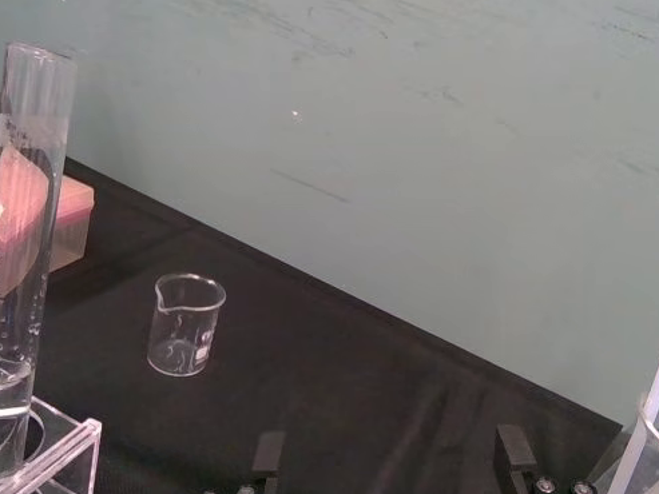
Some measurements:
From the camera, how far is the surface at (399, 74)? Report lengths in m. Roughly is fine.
Measured from the camera, the surface at (399, 74) is 0.65 meters away.
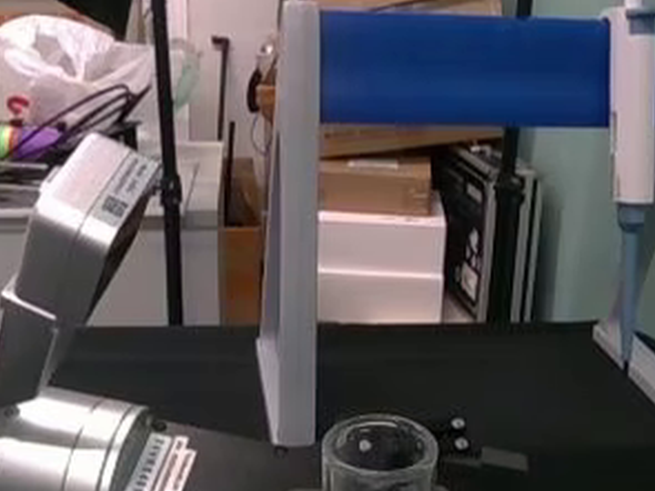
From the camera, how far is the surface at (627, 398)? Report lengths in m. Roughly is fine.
Measured from the camera, the surface at (627, 398) is 0.65 meters away.
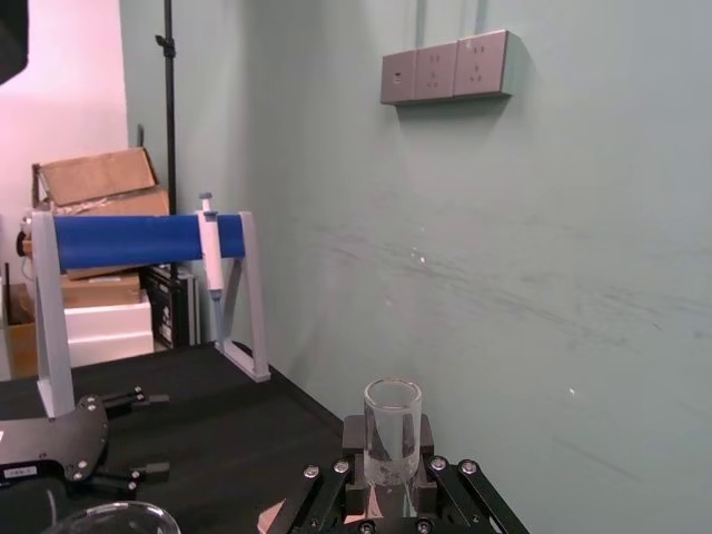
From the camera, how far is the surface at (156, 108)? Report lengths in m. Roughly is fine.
Measured from the camera, the surface at (156, 108) is 2.04 meters away.
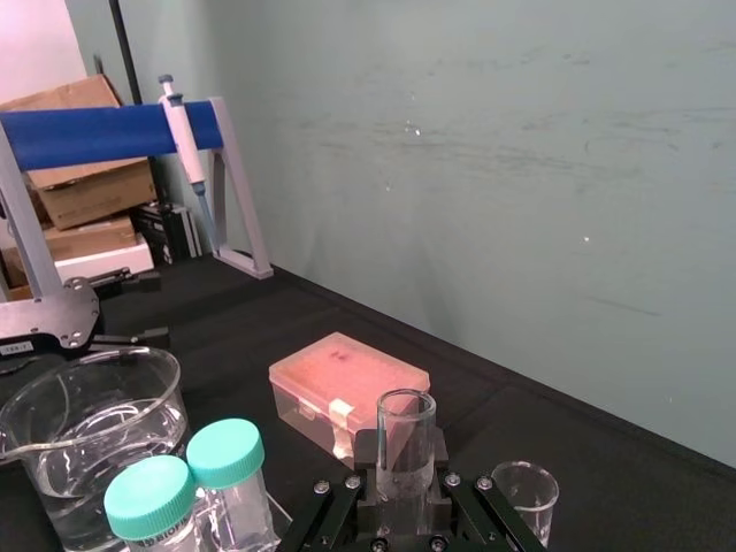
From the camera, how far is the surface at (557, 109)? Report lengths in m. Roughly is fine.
Measured from the camera, the surface at (557, 109) is 0.62 meters away.
